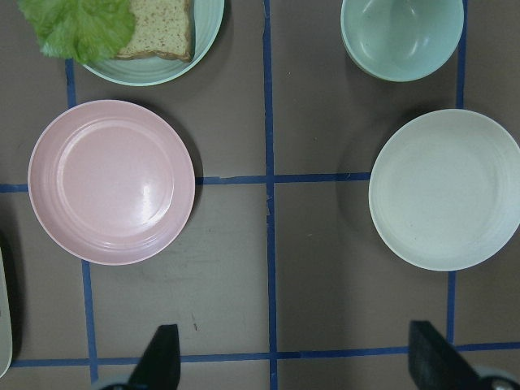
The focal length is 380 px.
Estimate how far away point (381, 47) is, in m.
0.46
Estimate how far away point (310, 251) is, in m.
0.50
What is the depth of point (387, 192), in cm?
48.0
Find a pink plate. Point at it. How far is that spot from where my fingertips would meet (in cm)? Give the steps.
Where the fingertips would meet: at (291, 331), depth ≈ 16.0 cm
Pink plate: at (112, 178), depth ≈ 47.5 cm
Ahead = object depth - fingertip depth = 47.5 - 16.0 = 31.5 cm
Right of the fingertips ≈ -20.1 cm
Down from the fingertips ≈ -8.0 cm
Straight-line distance = sqrt(ahead^2 + right^2 + down^2) = sqrt(31.5^2 + (-20.1)^2 + (-8.0)^2) = 38.2 cm
